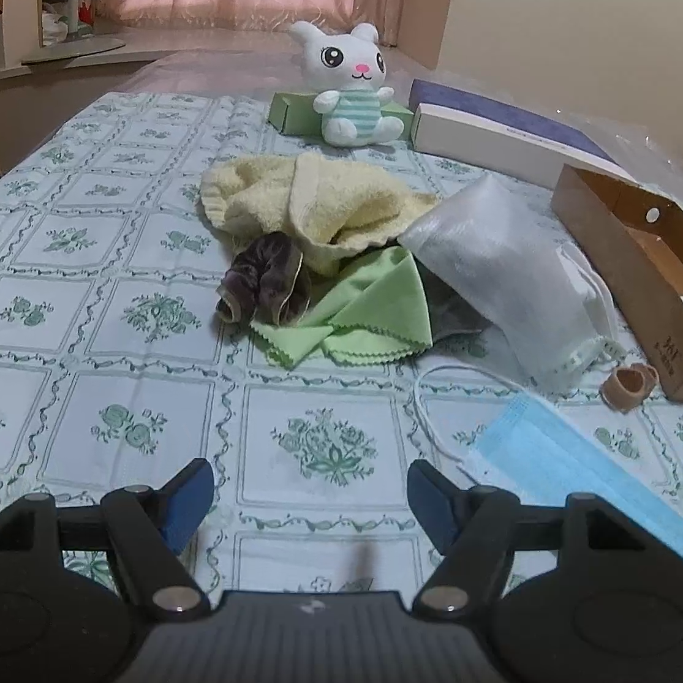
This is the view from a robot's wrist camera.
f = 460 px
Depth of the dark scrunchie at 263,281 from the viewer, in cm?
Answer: 25.9 cm
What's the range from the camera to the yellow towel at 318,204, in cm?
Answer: 26.4 cm
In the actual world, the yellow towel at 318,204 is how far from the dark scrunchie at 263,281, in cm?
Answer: 5.8 cm
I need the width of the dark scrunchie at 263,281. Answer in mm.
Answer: 53 mm
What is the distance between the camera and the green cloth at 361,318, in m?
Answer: 0.278 m
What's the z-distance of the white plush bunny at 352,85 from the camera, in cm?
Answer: 49.1 cm
